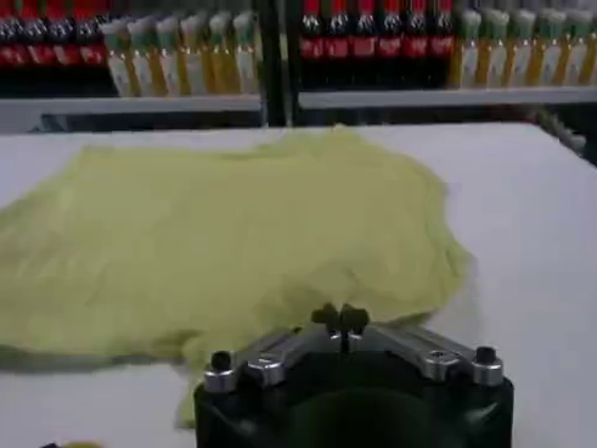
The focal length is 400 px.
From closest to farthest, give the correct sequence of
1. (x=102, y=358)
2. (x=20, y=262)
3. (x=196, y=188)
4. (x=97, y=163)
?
(x=102, y=358), (x=20, y=262), (x=196, y=188), (x=97, y=163)

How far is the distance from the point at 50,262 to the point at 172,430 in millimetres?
241

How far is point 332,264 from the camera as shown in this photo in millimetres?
371

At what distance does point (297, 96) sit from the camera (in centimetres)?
114.2

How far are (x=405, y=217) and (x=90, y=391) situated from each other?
1.068 ft

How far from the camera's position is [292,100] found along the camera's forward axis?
1.121 metres

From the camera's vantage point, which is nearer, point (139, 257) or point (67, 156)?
point (139, 257)

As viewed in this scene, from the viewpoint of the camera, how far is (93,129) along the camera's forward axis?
4.700ft

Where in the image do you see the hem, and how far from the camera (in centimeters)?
(392, 307), 32.0 centimeters

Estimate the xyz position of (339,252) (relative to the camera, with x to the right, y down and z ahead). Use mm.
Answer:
(41, 28, 391)

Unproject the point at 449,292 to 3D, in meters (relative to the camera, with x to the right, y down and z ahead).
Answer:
(0.129, 0.058, 0.333)

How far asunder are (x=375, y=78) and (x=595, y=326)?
0.993 metres

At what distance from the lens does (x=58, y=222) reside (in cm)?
46.5

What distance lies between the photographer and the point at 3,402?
0.891 ft

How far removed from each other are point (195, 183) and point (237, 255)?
0.582 ft

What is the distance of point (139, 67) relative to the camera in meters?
1.183

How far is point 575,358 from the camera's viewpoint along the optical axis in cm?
26.6

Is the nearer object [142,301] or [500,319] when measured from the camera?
[500,319]
